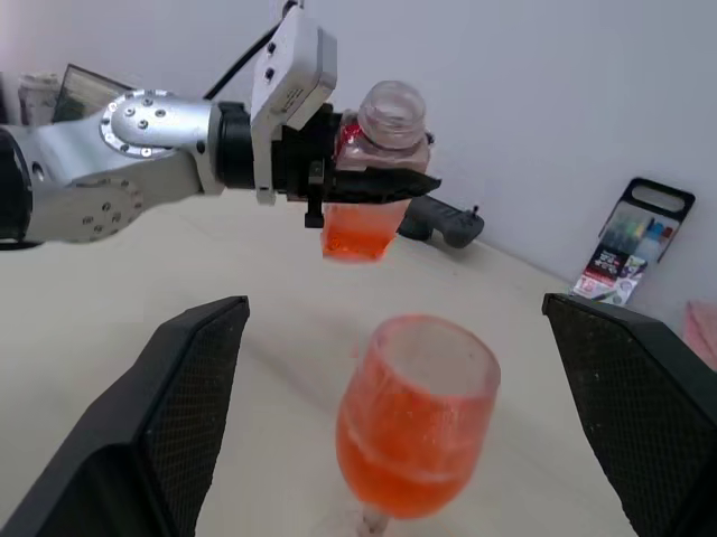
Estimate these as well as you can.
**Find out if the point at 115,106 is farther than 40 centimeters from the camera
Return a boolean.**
False

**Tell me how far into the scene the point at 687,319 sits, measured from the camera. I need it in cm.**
55.0

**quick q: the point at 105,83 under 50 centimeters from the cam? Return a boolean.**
False

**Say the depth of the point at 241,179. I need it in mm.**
290

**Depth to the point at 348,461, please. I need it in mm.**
208

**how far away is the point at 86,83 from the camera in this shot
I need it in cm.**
101.7

